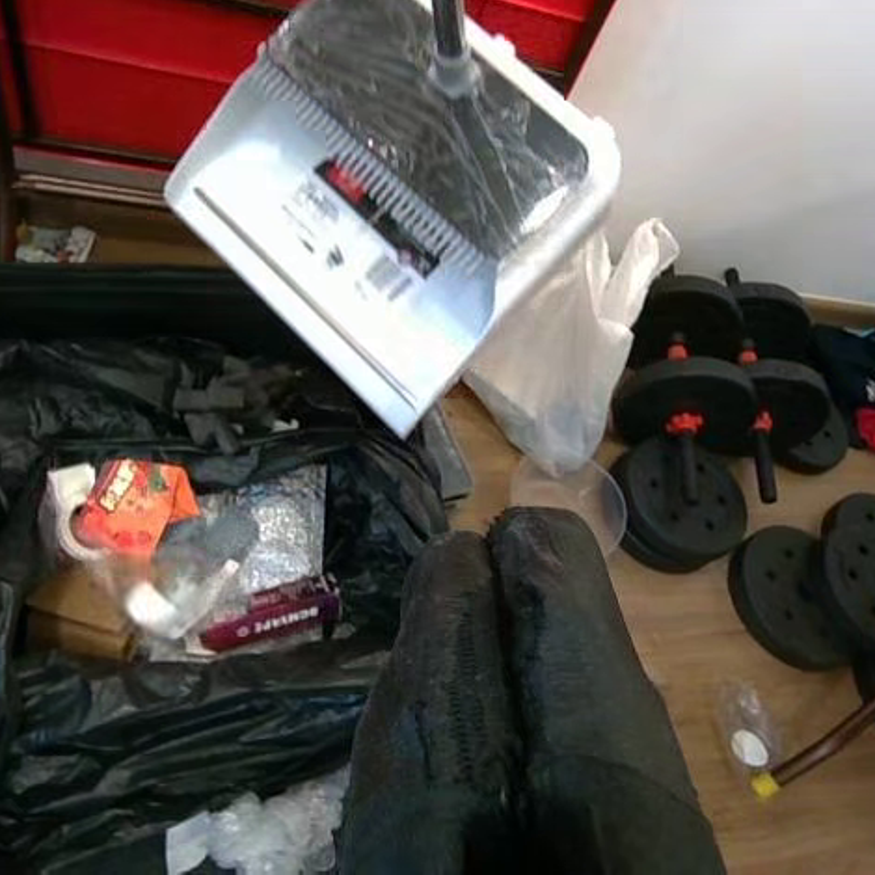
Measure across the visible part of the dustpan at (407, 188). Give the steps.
Actual size ≈ 25.9 cm
Opposite edges: (261, 49), (523, 298)
Size in the image = √((523 - 261)² + (298 - 49)²) = 361 px
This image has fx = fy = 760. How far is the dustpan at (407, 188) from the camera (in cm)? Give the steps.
Depth = focal length · actual size / size in the image = 760 · 25.9 / 361 = 54.5 cm
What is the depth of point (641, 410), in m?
1.108
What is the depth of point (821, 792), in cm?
99.3
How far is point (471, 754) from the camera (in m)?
0.063
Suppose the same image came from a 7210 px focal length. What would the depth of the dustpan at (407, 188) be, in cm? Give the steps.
Depth = focal length · actual size / size in the image = 7210 · 25.9 / 361 = 517.3 cm
